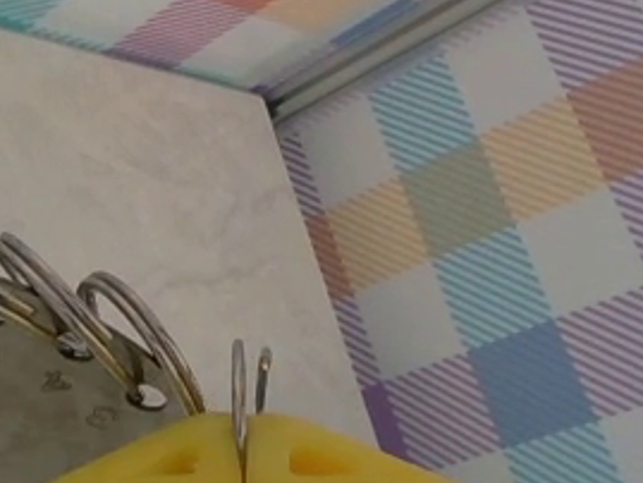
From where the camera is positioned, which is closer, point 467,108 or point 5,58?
point 5,58

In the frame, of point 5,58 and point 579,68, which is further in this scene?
point 579,68

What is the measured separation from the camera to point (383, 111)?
0.929 metres

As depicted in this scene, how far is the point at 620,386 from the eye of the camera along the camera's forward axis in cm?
81.7

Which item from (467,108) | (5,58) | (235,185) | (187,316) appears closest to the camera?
(5,58)

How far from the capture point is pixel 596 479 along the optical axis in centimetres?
82.7

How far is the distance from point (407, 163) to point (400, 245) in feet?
0.257

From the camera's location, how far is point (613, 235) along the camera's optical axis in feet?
2.689

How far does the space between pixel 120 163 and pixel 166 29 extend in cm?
13.9

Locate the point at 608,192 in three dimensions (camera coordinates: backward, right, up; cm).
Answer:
(-82.1, 24.2, 4.4)

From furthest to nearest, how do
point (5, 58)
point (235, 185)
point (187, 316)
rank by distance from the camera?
1. point (235, 185)
2. point (187, 316)
3. point (5, 58)

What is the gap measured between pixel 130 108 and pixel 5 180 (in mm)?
162

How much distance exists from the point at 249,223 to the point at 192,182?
71 mm

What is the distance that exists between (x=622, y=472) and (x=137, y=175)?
0.462m

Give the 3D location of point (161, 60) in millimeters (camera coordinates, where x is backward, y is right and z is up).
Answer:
(-809, -141, 159)

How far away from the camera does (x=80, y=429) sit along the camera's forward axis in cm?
11.9

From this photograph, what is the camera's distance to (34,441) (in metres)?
0.122

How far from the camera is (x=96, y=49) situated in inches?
29.51

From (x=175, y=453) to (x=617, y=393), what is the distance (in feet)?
2.570

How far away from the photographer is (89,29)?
2.347 ft

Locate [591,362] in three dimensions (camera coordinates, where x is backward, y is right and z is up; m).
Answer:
(-0.829, 0.225, -0.098)

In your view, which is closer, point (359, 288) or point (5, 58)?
point (5, 58)

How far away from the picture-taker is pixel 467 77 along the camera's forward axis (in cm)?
88.5
